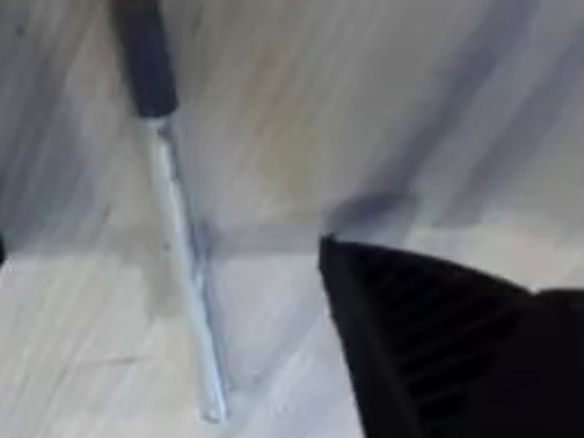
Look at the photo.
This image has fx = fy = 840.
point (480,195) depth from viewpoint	22.0 cm
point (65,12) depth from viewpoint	16.7 cm
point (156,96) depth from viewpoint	17.6 cm
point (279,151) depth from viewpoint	20.0 cm
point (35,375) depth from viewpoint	22.6 cm
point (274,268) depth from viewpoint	22.0 cm
